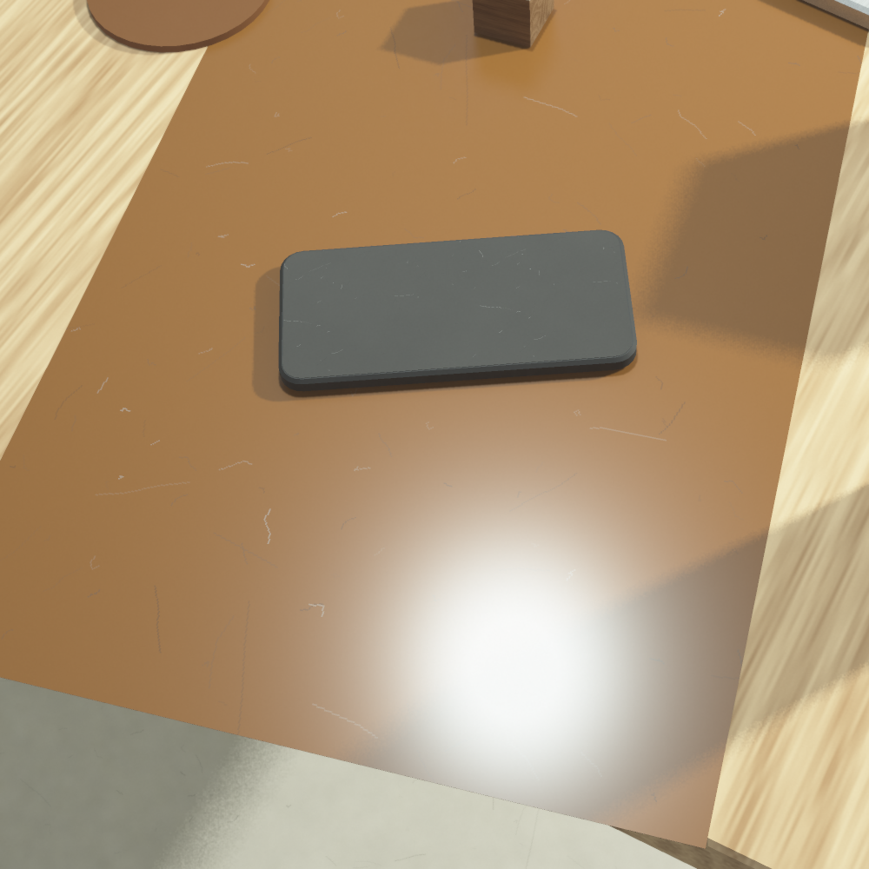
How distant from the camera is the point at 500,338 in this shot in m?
0.70

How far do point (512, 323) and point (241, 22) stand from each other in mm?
235

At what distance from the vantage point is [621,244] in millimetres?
723

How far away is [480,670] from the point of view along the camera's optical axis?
0.62m

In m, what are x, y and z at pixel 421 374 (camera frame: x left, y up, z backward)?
(0.005, 0.025, -0.691)

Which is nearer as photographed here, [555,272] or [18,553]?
[18,553]

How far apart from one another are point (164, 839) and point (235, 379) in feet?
2.85

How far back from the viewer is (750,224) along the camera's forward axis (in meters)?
0.73

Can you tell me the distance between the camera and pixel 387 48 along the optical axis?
0.81 metres

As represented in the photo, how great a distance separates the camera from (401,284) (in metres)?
0.72

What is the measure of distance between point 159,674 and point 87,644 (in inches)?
1.26

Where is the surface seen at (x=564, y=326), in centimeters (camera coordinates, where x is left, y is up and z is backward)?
(-5.4, 4.5, -69.9)

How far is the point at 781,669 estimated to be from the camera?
61.4cm

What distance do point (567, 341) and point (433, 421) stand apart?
0.215ft

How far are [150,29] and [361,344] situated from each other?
0.757ft

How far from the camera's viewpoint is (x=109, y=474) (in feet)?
2.24

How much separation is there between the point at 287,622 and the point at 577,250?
0.21 metres

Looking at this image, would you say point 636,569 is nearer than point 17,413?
Yes

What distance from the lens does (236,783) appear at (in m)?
1.49

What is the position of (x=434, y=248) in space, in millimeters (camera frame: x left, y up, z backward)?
(0, 81, -727)
